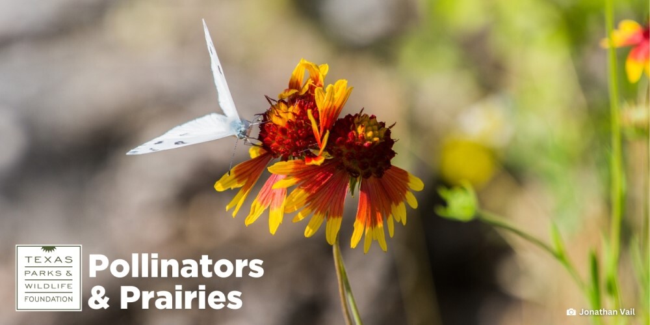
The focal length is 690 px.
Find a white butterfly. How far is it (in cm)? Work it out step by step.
Pixel: (205, 122)
Opposite edges: (142, 154), (229, 90)
Apparent span = √((229 - 142)² + (154 - 90)²) = 108 px
Actual span ≈ 2.4 cm
Distance from the camera = focal length · actual span / apparent span = 690 · 2.4 / 108 = 15.3 cm
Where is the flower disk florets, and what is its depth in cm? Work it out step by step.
Pixel: (362, 145)
Opposite edges: (337, 120), (387, 169)
Apparent span = √((387 - 337)² + (169 - 120)²) = 70 px
Actual span ≈ 1.4 cm
Distance from the camera = focal length · actual span / apparent span = 690 · 1.4 / 70 = 13.8 cm
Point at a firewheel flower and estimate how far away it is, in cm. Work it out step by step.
Pixel: (285, 139)
Opposite edges: (234, 215), (327, 67)
Apparent span = √((327 - 234)² + (215 - 67)²) = 175 px
Actual span ≈ 3.6 cm
Distance from the camera = focal length · actual span / apparent span = 690 · 3.6 / 175 = 14.2 cm
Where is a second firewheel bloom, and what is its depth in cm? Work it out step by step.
Pixel: (324, 163)
Opposite edges: (263, 122), (405, 219)
Apparent span = √((405 - 263)² + (219 - 122)²) = 172 px
Actual span ≈ 3.5 cm
Distance from the camera = focal length · actual span / apparent span = 690 · 3.5 / 172 = 14.0 cm
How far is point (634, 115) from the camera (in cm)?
18.8
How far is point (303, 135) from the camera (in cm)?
13.8
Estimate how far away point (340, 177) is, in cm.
14.1
